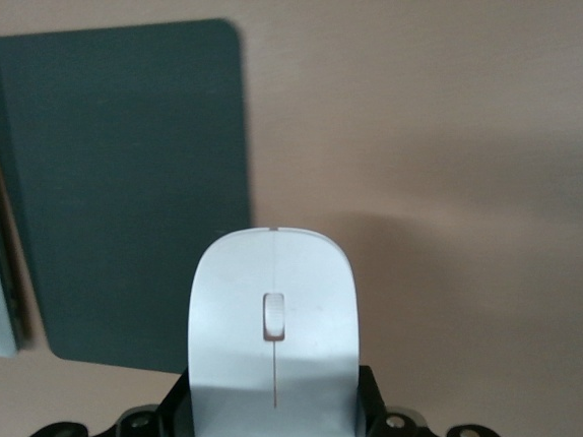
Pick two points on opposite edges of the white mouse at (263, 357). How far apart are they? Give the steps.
Real span ≈ 5.7 cm
Endpoints: (189, 357), (358, 357)
Span in the image = 358 − 189 = 169 px
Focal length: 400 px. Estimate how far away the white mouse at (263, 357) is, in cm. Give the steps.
Depth = focal length × real span / span in the image = 400 × 5.7 / 169 = 13.5 cm
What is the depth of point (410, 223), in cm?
20.0
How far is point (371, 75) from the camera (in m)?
0.182
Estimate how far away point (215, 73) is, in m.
0.196
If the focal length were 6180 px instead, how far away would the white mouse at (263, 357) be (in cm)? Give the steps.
Depth = focal length × real span / span in the image = 6180 × 5.7 / 169 = 208.4 cm
